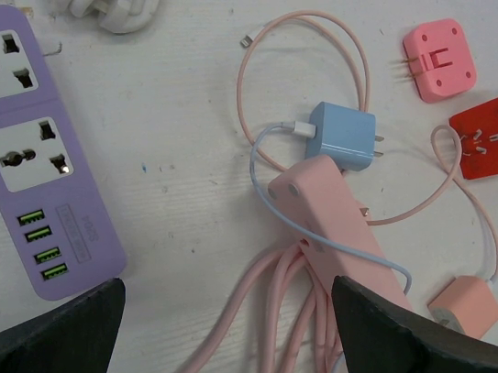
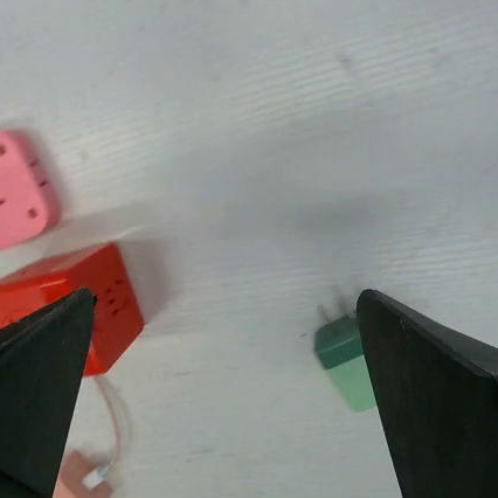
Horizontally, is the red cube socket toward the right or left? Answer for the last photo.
Left
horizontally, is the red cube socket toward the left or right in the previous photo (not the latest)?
Right
